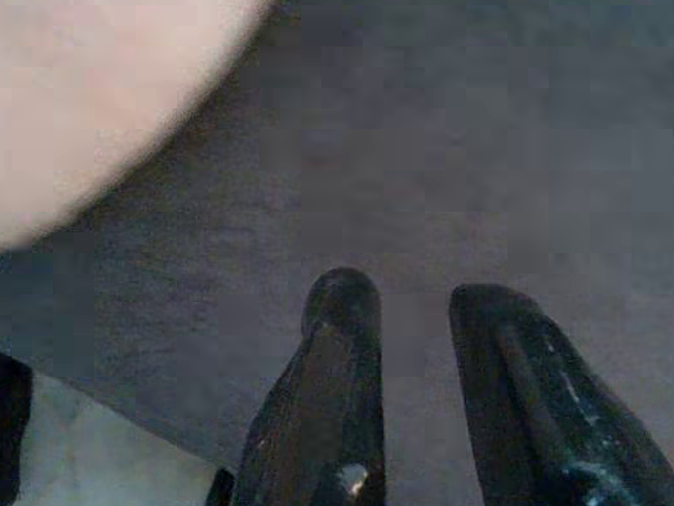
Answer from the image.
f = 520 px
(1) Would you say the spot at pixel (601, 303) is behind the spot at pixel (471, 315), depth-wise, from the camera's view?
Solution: yes
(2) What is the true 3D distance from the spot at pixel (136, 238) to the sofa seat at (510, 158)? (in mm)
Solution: ~151 mm
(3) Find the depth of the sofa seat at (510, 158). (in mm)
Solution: ~211 mm
